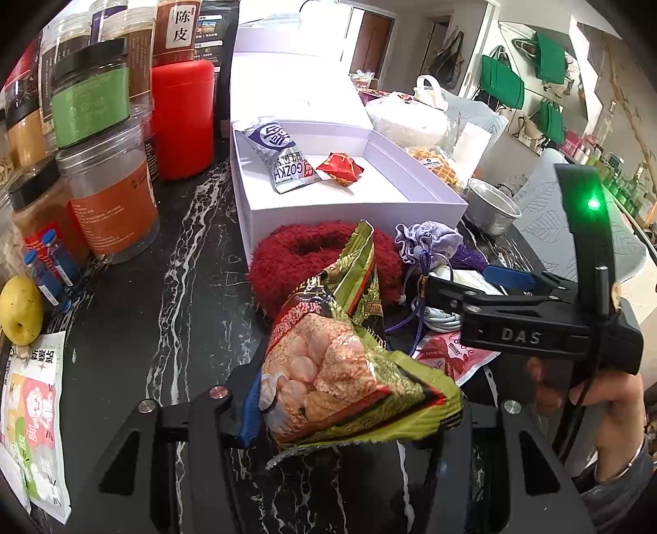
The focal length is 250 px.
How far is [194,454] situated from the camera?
4.8cm

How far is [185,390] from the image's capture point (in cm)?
12.3

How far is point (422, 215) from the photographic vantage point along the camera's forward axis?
0.214 m

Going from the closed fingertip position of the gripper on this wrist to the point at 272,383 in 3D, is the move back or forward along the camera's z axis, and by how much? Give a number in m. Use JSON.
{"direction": "back", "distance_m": 0.054}

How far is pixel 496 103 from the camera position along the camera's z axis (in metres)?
1.263

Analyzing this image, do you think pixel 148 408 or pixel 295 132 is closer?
pixel 148 408

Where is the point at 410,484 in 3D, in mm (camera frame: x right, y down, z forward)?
(50, 123, 107)

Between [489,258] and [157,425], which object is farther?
[489,258]

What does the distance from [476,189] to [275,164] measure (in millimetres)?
295

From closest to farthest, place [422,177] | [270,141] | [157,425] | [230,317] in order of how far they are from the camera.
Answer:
1. [157,425]
2. [230,317]
3. [270,141]
4. [422,177]

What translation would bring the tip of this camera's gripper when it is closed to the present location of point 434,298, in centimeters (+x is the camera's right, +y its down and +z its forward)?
(7.2, -2.1, 2.8)

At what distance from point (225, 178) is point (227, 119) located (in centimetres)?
15.5

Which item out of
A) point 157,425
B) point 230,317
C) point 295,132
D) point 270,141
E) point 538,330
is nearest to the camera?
point 157,425

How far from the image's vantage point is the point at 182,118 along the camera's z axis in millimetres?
205

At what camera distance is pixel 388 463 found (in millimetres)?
116

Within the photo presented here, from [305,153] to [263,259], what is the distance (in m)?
0.264

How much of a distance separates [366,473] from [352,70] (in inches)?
162.54

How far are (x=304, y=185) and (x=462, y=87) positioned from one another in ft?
6.526

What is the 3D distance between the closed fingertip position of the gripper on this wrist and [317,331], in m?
0.061

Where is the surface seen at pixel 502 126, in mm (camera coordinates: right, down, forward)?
(490, -423, 480)

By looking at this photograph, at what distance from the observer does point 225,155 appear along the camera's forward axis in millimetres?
324

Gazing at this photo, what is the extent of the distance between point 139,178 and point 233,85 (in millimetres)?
254

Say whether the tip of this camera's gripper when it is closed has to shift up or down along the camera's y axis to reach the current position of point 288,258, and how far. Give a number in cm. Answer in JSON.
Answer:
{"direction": "up", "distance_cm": 4.6}

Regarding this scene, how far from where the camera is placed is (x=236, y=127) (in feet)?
0.847

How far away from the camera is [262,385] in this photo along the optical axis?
0.080 metres

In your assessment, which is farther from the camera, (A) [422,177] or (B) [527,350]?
(A) [422,177]

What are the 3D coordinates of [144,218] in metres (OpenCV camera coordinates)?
(-0.157, -0.051, 0.171)
